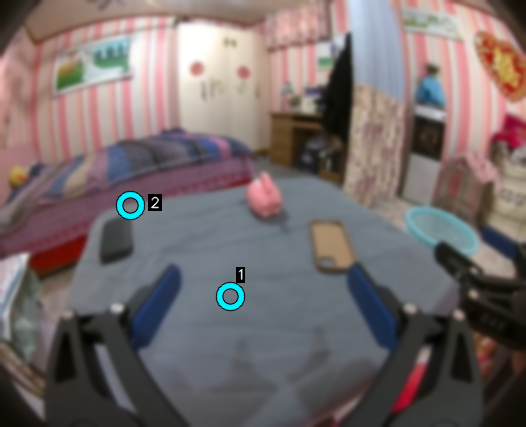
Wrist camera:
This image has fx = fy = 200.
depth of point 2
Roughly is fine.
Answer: 50 centimetres
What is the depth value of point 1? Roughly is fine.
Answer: 27 centimetres
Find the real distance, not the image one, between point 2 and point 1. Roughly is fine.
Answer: 43 centimetres
